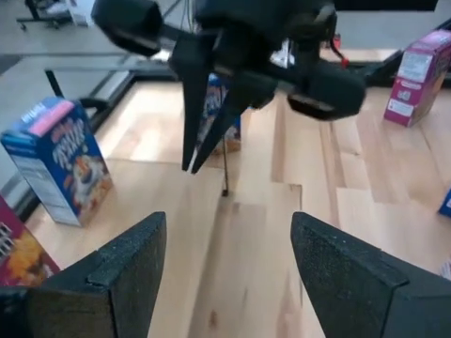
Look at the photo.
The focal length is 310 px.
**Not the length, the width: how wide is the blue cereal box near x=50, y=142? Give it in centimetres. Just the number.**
7.7

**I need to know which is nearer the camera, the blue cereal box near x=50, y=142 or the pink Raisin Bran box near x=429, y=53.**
blue cereal box

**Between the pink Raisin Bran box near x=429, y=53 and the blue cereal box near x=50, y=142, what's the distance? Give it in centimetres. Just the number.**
48.7

